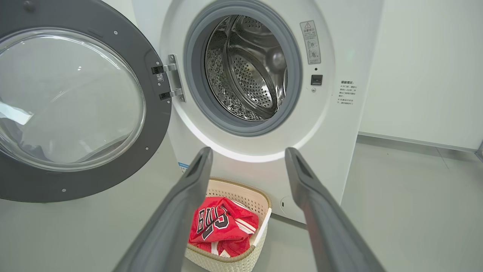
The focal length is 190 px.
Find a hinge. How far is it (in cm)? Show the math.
Pixel: (171, 67)
Opposite edges: (168, 57), (176, 96)
Span in the image = √((176 − 168)² + (96 − 57)²) = 40 px
Actual span ≈ 10.2 cm
Depth = focal length × actual span / span in the image = 190 × 10.2 / 40 = 48.4 cm
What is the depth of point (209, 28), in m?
0.44
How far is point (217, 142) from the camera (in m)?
0.56
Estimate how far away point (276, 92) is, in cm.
75.1
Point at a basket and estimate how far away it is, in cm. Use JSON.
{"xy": [240, 193], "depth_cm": 55.2}
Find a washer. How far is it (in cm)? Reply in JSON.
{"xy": [252, 83], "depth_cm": 78.0}
